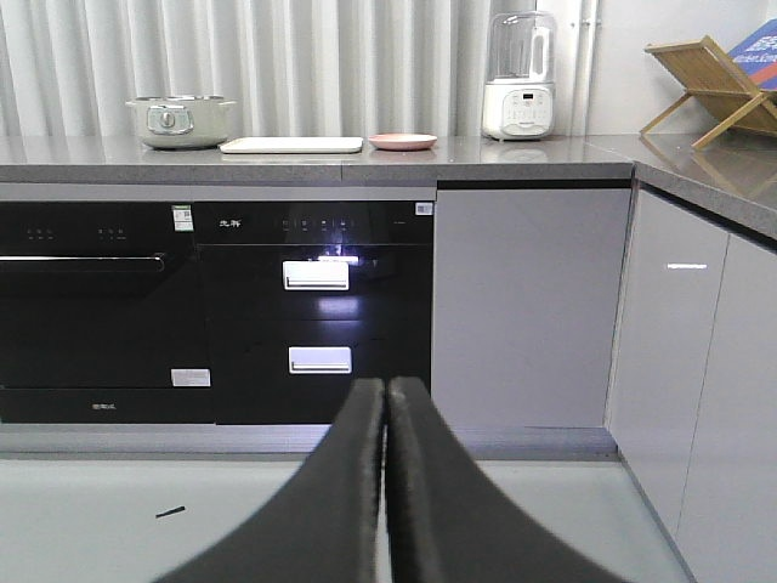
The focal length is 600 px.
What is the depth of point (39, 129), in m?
2.048
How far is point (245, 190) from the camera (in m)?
1.442
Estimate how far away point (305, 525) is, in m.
0.069
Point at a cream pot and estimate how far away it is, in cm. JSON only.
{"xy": [171, 122], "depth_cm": 159.6}
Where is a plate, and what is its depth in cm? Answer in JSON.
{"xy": [403, 142], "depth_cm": 160.0}
